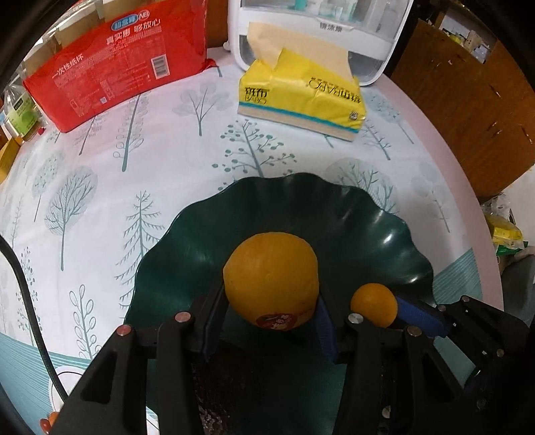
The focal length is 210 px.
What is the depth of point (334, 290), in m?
0.140
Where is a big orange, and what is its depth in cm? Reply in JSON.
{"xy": [271, 277], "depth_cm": 9.0}
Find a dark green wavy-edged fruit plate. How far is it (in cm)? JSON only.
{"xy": [334, 200], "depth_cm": 15.1}
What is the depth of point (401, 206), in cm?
18.2
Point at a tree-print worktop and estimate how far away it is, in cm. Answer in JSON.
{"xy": [100, 167], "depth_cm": 16.8}
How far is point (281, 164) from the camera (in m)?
0.184
